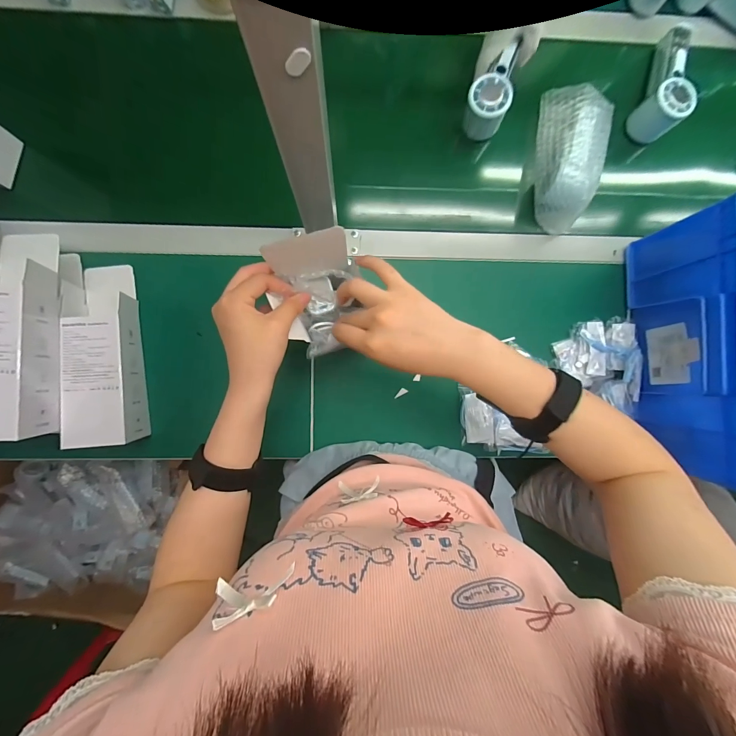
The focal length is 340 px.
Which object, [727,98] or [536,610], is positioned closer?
[536,610]

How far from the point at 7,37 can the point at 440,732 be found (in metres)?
1.252

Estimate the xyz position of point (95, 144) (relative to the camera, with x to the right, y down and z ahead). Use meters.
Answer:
(-0.721, -0.591, 0.902)

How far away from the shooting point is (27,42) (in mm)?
725

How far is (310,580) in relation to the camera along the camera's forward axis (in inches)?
7.54

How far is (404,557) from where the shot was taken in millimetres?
205

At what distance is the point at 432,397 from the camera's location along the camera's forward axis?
50.9 centimetres

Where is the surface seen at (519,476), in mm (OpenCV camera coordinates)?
(560, 401, 1259)

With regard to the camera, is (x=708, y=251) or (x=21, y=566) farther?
(x=21, y=566)

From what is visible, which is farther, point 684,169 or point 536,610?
point 684,169

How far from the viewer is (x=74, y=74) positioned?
810mm

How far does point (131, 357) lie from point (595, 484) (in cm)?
55.5

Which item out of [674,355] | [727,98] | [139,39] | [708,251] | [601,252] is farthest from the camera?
[139,39]

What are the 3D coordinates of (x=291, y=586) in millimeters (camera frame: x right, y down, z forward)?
(-42, 121, 189)

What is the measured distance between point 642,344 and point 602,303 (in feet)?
0.267

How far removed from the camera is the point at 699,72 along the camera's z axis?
2.118 feet

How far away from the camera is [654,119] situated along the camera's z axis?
50.0cm

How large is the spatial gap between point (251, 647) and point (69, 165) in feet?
3.991

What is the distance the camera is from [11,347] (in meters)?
0.353

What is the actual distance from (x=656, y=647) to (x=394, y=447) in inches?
12.82

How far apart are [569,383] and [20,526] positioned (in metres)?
1.302

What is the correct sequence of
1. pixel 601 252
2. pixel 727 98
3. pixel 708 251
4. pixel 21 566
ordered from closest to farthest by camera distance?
pixel 708 251 → pixel 601 252 → pixel 727 98 → pixel 21 566

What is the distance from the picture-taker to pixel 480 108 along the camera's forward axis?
0.464m
